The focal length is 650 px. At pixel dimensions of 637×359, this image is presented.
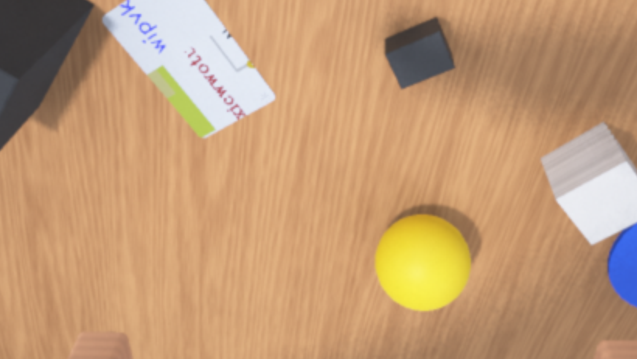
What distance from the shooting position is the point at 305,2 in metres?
0.329

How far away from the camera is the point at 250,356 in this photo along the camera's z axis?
49.2 centimetres

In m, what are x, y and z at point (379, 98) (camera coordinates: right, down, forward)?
(0.034, -0.045, 0.358)

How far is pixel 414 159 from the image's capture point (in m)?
0.379

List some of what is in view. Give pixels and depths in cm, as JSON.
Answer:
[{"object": "cube", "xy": [598, 184], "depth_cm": 33.2}, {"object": "ball", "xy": [423, 261], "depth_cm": 35.9}, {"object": "card", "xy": [188, 53], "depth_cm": 35.0}, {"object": "block", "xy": [418, 53], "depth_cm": 31.9}]

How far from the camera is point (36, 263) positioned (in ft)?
1.480

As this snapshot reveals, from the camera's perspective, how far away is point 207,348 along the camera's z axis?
1.609 feet

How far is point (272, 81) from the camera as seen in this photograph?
0.357 metres

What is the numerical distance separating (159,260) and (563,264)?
0.267 meters

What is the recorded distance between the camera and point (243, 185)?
400 millimetres

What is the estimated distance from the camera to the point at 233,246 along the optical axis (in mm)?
429

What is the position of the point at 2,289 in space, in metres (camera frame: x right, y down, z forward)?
(-0.224, 0.078, 0.469)
